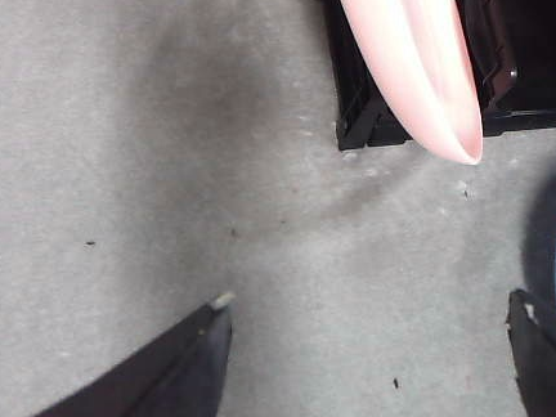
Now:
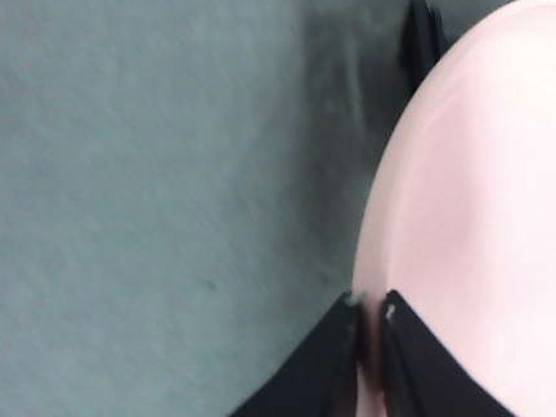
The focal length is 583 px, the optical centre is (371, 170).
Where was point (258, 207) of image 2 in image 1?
[149, 145]
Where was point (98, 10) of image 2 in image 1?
out of view
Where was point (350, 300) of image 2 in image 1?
on the gripper
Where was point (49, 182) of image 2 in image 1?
out of view
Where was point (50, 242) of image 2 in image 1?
out of view
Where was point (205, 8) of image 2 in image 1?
out of view
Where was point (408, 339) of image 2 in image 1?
on the gripper
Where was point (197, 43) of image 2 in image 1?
out of view
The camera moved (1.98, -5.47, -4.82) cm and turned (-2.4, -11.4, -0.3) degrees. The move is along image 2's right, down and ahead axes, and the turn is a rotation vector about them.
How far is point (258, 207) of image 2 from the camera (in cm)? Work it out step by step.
Match in image 1: (149, 145)
Lens distortion: small
Without the rotation = (149, 145) rotated by (2.4, 11.4, 0.3) degrees = (274, 122)
Shift in y = 122 - 207 = -85 px
Pixels from centre = 122 - 170 = -48 px
Depth = (focal length * move down - pixels from centre * move ahead) / shift = (583 * (-5.47) - (-48) * (-4.82)) / (-85) = (-3189.01 - 231.36) / (-85) = -3420.37 / (-85) = 40.2 cm
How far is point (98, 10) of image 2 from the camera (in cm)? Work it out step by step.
Match in image 1: out of view, so can't triangulate
Depth by eye ≈ 43.0 cm
